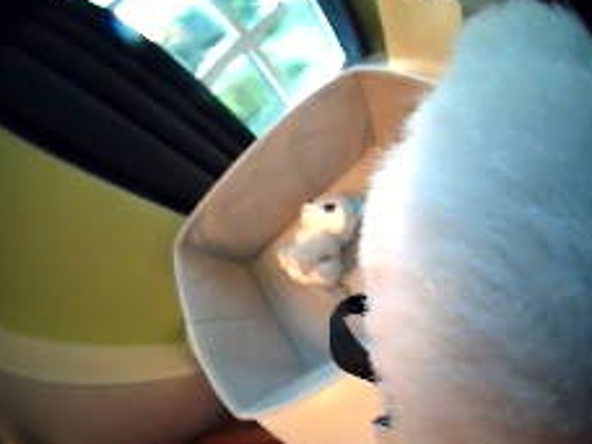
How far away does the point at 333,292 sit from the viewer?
0.912 ft

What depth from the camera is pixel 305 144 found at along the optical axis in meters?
0.280

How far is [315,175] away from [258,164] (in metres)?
0.101

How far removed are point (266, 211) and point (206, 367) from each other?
23.1 cm

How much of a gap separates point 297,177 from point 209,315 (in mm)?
232

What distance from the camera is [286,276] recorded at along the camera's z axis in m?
0.327

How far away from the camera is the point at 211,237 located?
0.292 metres

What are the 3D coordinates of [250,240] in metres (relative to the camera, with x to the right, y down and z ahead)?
(-0.077, 0.031, 0.336)

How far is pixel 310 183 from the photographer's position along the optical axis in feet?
1.078

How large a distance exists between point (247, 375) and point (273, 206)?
0.782 ft

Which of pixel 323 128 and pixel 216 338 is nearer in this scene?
pixel 216 338

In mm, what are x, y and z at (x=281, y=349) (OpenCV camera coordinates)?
(-16, 179, 252)

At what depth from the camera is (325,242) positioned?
0.274 meters

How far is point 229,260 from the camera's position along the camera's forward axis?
33.8 centimetres

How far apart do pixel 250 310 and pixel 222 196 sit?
0.565 ft

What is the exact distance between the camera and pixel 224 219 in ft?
0.938

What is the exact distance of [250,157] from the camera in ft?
0.830

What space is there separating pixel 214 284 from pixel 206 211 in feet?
0.350

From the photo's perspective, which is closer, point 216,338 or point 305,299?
point 216,338

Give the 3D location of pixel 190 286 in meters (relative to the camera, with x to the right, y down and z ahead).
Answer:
(-0.135, 0.086, 0.232)
